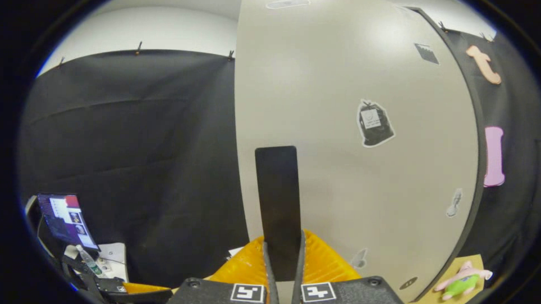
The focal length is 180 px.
3D distance between the dark door handle at <277, 206> and the spot at pixel <146, 94>	55.7 centimetres
the spot at pixel <307, 74> → the spot at pixel <404, 187> length	15.7 centimetres
the spot at pixel <419, 204>–the spot at pixel <390, 219> distance	3.8 centimetres
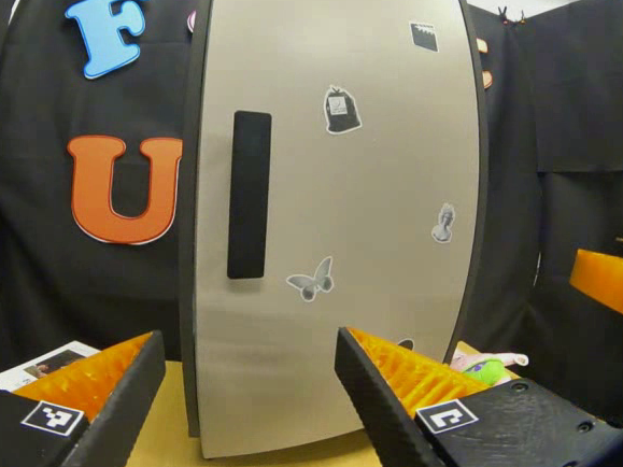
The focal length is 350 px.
3D distance between the spot at pixel <100, 238> and the spot at pixel <27, 70>	55.7 centimetres
the spot at pixel <165, 266> → the spot at pixel <494, 62> length	118.1 centimetres
the spot at pixel <475, 343>–the spot at pixel <130, 165> distance	119.7 centimetres
